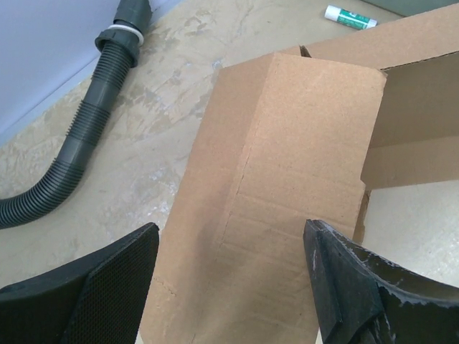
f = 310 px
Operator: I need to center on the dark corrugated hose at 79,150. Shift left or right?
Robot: left
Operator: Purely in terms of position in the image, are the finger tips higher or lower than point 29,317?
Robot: higher
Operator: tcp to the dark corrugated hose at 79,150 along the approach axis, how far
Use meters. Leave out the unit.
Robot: 0.256
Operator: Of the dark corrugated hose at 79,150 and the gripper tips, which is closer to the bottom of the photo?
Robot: the gripper tips
